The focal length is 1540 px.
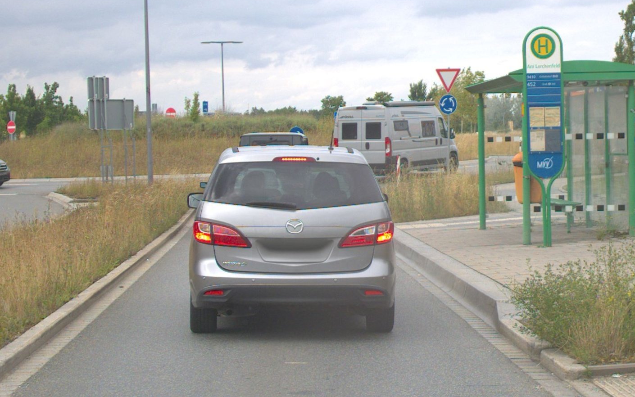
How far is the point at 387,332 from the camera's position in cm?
1248

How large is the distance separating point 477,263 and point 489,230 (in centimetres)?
687

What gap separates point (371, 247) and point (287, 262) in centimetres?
68

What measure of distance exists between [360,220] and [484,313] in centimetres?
322

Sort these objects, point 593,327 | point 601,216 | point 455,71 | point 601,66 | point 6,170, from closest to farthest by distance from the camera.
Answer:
point 593,327 < point 601,66 < point 601,216 < point 455,71 < point 6,170

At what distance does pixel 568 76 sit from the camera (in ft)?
68.1

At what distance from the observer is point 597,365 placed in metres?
10.1

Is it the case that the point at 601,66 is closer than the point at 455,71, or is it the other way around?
the point at 601,66

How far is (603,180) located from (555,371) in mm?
14142

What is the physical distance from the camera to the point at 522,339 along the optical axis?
12608 millimetres

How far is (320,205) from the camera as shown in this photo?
40.6 ft

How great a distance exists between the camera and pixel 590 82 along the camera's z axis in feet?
69.7

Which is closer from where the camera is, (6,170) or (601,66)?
(601,66)

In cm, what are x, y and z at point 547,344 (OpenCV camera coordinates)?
(175, 110, 1171)

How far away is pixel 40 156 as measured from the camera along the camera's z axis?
6078 cm

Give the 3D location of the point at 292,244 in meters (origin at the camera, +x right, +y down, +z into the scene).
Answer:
(-0.20, 0.36, 12.22)

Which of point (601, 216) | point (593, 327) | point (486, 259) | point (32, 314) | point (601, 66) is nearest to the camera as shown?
point (593, 327)

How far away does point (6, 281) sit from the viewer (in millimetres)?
15067

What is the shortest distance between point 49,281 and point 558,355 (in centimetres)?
643

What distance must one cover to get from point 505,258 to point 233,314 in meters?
7.94

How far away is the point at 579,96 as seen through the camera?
20889 mm

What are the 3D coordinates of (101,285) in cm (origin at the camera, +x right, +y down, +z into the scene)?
(-236, 94, 1695)
